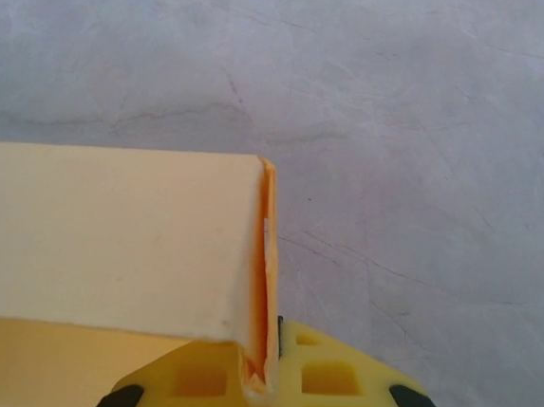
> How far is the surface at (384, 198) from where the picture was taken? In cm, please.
17
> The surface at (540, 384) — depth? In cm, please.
14
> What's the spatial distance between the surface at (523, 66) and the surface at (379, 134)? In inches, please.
4
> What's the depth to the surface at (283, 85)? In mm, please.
205
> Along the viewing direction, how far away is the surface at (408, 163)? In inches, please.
7
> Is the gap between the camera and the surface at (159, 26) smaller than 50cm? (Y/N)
Y
